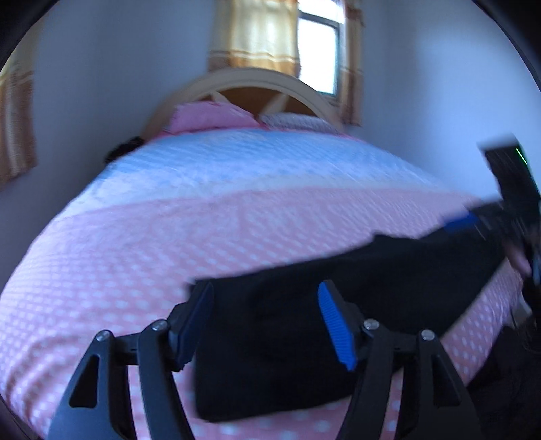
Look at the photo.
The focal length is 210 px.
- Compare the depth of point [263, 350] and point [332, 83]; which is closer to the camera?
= point [263, 350]
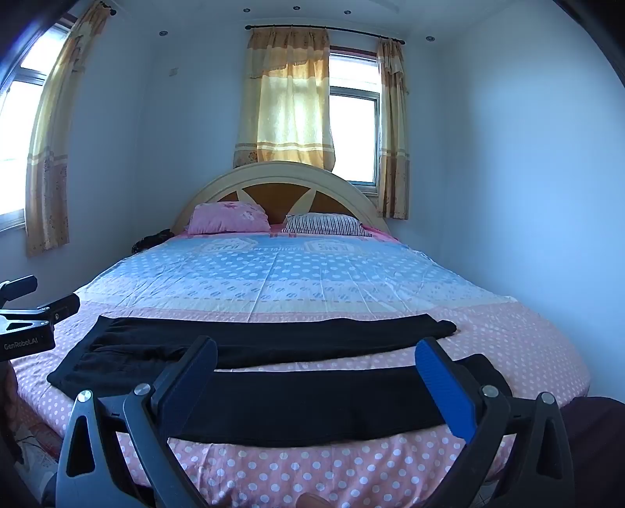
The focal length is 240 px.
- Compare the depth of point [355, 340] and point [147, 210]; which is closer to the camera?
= point [355, 340]
